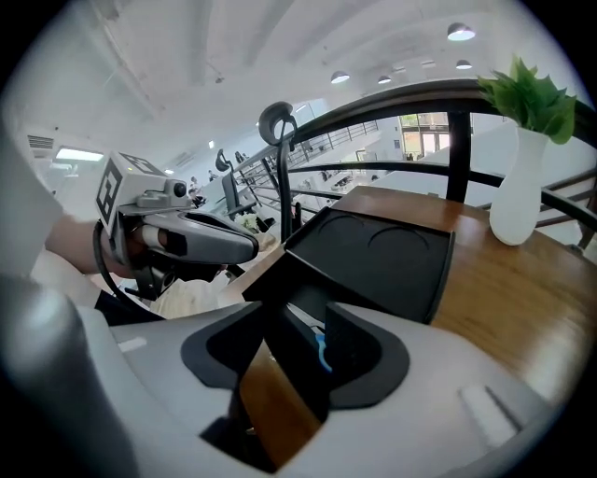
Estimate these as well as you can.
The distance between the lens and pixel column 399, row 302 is 126mm.
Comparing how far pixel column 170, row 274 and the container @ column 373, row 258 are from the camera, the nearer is pixel column 170, row 274.
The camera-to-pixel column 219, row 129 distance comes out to 3372mm.
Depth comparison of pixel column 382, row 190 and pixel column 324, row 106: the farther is pixel column 324, row 106.
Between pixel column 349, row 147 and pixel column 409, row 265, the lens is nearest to pixel column 409, row 265.
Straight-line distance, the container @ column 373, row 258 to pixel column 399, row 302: 70mm.
